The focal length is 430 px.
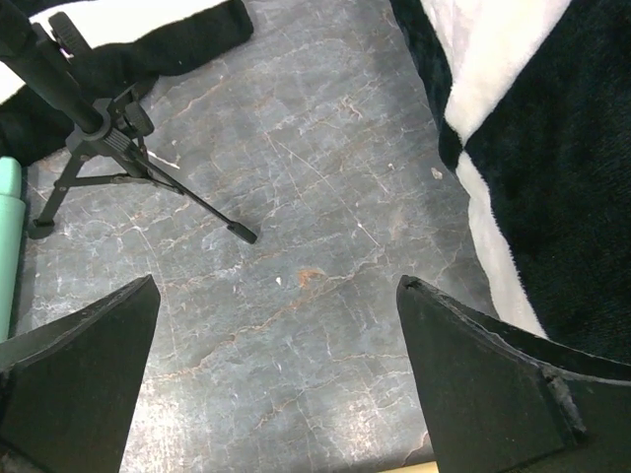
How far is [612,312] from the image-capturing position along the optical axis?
171 mm

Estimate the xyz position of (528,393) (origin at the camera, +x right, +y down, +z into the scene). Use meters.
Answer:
(0.036, 0.027, 0.075)

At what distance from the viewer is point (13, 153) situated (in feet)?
1.03

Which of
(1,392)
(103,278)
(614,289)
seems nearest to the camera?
(1,392)

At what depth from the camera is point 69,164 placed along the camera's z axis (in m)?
0.26

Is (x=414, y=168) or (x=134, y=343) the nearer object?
(x=134, y=343)

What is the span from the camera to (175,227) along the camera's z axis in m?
0.32

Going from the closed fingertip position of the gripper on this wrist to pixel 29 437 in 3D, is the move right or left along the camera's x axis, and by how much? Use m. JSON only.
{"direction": "left", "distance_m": 0.036}

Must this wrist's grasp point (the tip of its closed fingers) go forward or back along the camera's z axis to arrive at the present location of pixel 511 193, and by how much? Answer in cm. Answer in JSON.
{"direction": "forward", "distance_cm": 5.5}

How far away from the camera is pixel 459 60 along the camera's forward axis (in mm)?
217

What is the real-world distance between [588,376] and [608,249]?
0.12m

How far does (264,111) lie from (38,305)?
0.763 feet

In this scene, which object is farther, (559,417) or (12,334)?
(12,334)

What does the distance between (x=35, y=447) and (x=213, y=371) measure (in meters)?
0.23

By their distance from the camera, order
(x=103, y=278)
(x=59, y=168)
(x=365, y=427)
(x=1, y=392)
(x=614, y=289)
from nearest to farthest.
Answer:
(x=1, y=392) → (x=614, y=289) → (x=365, y=427) → (x=103, y=278) → (x=59, y=168)

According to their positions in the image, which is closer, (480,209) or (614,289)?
(614,289)

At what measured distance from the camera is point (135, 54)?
328 mm

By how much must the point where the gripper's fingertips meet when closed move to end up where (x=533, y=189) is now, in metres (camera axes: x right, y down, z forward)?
(0.107, -0.037, 0.040)

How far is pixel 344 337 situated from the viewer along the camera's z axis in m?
0.30

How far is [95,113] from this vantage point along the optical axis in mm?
235

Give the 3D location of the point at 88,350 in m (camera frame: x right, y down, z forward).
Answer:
(-0.052, 0.026, 0.093)

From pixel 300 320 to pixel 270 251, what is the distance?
0.181 feet

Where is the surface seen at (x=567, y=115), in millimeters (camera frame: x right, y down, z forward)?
(92, -45, 164)

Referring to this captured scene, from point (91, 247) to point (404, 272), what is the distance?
23.9 centimetres

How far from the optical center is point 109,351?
0.10 m

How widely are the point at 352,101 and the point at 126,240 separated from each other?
0.21 m

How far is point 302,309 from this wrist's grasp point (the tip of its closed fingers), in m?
0.16
